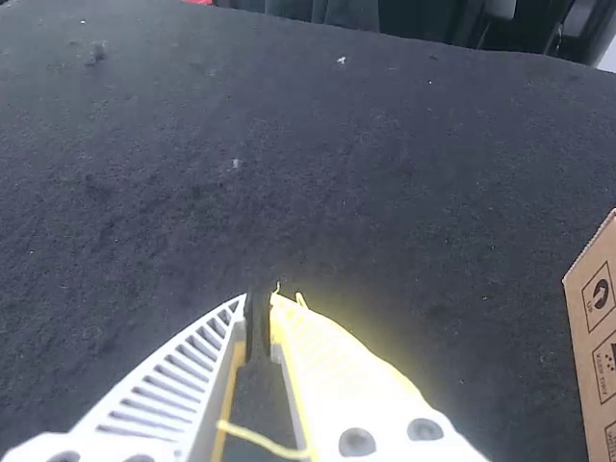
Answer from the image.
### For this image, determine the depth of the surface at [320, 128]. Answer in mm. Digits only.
311

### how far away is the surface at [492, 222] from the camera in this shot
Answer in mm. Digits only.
249

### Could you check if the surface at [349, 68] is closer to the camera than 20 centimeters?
no

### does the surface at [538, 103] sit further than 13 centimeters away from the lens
yes

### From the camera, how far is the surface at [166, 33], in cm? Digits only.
39.8

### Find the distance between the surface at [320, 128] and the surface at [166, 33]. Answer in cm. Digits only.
19.2

